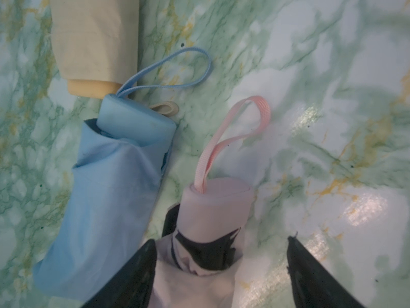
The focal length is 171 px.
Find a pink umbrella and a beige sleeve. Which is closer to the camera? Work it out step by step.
Pink umbrella: at (215, 210), depth ≈ 8.9 cm
Beige sleeve: at (94, 39), depth ≈ 12.2 cm
Depths: 8.9 < 12.2
Closer to the camera: pink umbrella
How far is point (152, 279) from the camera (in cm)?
8.8
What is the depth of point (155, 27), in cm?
14.8
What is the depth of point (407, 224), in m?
0.11
